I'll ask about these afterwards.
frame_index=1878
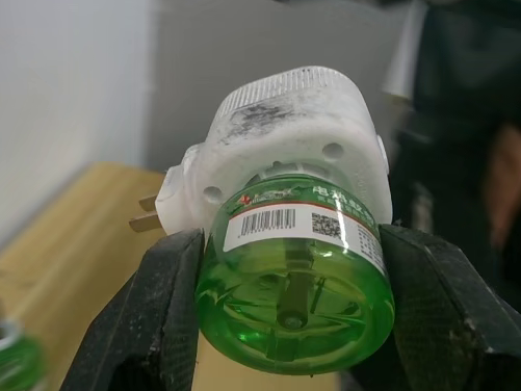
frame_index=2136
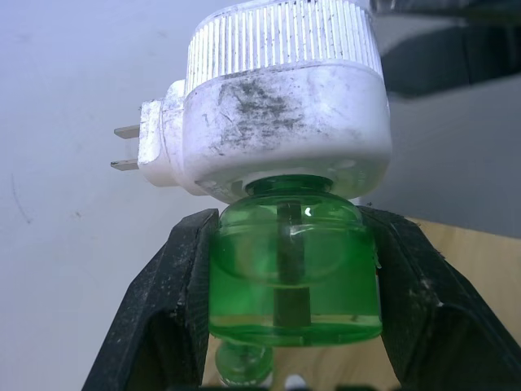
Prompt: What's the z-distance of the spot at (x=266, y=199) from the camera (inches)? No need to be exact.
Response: 3 inches

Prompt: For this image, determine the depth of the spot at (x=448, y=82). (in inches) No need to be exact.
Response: 5 inches

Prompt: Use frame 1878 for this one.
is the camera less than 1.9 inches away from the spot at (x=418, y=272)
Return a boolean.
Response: false

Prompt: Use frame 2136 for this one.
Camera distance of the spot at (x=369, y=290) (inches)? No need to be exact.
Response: 3 inches

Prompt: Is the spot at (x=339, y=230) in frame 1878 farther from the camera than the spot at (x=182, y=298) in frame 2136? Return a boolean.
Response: true

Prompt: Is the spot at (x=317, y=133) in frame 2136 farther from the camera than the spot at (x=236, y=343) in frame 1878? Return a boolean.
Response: false

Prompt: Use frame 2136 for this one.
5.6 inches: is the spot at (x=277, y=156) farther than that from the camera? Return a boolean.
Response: false

